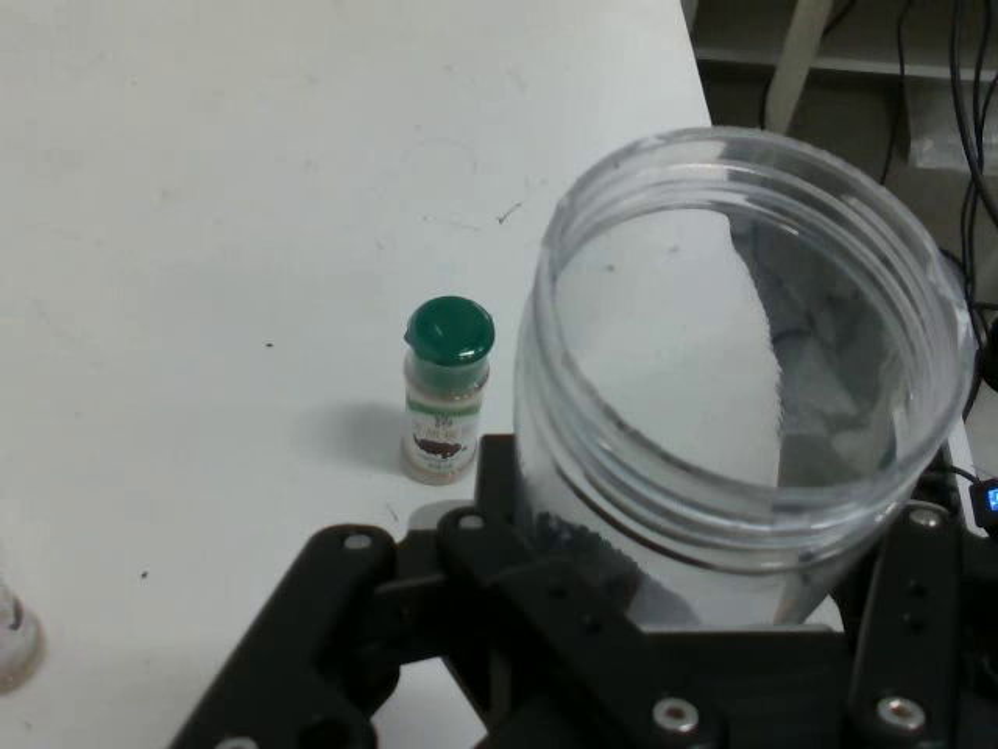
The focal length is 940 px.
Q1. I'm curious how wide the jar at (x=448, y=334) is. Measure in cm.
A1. 3.4

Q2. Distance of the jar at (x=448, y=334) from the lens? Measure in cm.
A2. 39.3

